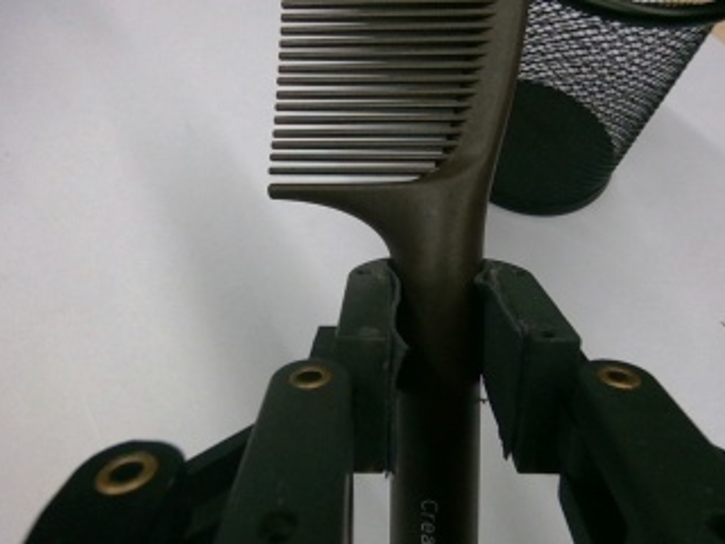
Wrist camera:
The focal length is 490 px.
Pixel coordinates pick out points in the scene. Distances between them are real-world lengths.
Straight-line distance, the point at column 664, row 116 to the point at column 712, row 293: 10.5 centimeters.
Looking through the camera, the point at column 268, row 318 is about 18.9 centimeters away.
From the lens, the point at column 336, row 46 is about 9.5 centimeters away.
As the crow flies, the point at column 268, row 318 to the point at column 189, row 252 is 4.4 centimeters.
